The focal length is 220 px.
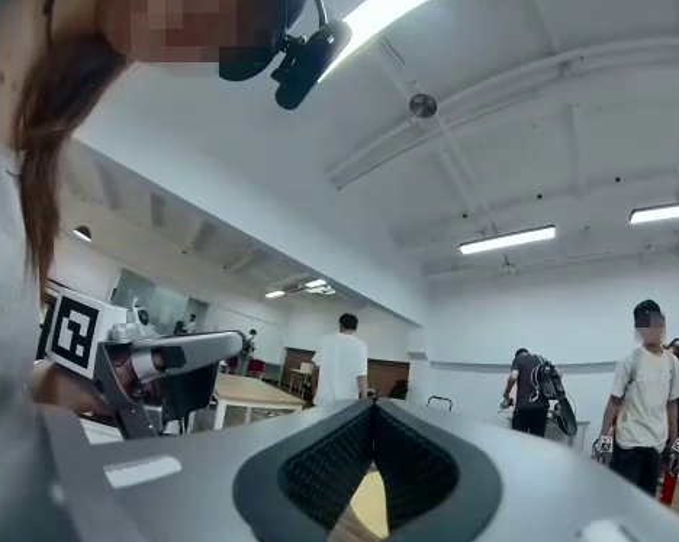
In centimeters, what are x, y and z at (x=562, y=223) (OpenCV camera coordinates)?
(286.0, -71.4, 197.8)

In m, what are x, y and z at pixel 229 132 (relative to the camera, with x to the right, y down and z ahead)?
(-1.137, -1.398, 1.994)

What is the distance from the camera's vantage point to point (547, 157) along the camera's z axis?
5.036ft

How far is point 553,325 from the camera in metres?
2.078

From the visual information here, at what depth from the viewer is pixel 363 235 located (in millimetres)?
2949

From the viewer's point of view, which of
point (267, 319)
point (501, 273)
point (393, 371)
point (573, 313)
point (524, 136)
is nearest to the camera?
point (524, 136)

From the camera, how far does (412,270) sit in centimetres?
359.6

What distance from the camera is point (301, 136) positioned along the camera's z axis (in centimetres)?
232.7

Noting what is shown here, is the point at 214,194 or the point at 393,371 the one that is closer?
the point at 214,194

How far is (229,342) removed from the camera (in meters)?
0.195

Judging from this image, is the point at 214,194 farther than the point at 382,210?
No

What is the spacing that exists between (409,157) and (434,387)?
337.6 cm

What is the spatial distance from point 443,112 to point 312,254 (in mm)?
1905

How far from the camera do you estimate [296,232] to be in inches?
90.95

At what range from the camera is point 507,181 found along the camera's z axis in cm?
199.6

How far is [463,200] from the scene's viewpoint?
2.489m

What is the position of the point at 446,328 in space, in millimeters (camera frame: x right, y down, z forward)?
(1789, 961, 3321)

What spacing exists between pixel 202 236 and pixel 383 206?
14.515ft

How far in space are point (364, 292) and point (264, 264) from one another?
3650 mm

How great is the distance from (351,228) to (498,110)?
2.038 meters

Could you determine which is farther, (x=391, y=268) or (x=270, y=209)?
(x=391, y=268)

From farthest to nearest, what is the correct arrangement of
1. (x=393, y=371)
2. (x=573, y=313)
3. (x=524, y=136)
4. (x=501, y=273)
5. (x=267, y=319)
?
(x=267, y=319), (x=393, y=371), (x=501, y=273), (x=573, y=313), (x=524, y=136)

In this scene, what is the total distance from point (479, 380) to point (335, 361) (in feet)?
8.046
